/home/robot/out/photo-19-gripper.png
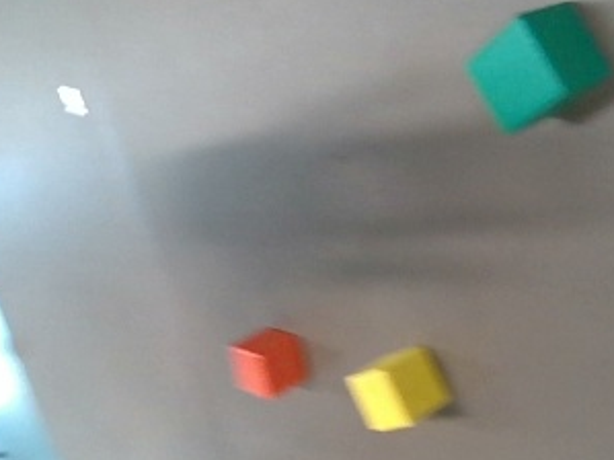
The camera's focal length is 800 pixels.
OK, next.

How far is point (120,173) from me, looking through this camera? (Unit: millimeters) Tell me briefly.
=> It's about 947 millimetres away.
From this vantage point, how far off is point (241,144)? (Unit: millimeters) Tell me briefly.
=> About 739 millimetres.
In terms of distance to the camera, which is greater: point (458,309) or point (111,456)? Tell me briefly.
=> Point (111,456) is deeper.
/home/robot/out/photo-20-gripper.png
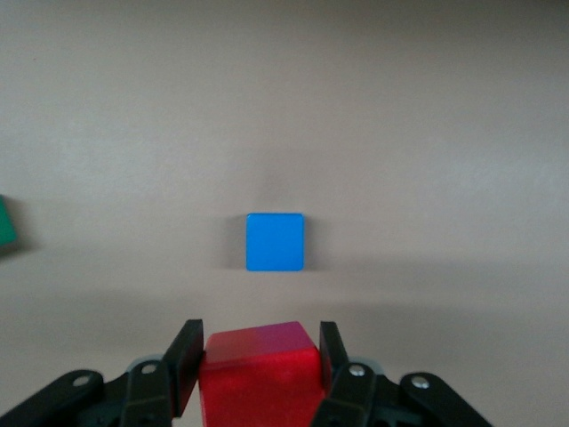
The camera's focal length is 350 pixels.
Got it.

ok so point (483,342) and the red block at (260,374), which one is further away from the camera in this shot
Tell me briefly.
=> Point (483,342), by depth.
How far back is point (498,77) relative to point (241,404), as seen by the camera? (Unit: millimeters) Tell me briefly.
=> Around 203 millimetres, I think.
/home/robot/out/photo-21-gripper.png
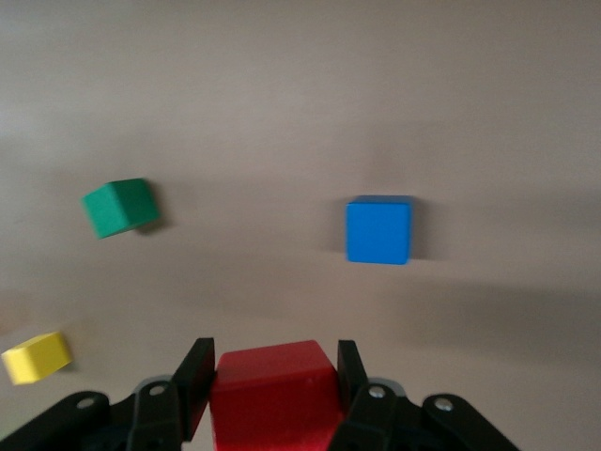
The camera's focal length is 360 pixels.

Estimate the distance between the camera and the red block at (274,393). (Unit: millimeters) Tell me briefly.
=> Somewhere near 148 millimetres.
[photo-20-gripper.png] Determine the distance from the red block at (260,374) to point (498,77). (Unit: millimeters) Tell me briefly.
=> The distance is about 366 millimetres.
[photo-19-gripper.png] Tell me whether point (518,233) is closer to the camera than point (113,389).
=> Yes.
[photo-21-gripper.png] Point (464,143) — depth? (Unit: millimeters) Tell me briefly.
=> Looks like 296 millimetres.
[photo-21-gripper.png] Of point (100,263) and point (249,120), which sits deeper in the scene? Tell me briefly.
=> Point (100,263) is farther.
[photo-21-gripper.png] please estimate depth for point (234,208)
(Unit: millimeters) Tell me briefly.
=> Roughly 382 millimetres.
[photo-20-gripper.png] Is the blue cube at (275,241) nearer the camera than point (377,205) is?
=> Yes.
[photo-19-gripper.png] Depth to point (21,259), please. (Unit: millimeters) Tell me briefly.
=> The depth is 1331 millimetres.
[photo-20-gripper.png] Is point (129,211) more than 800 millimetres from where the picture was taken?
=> No.
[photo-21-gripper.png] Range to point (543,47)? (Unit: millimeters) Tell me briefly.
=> 265 millimetres or so.
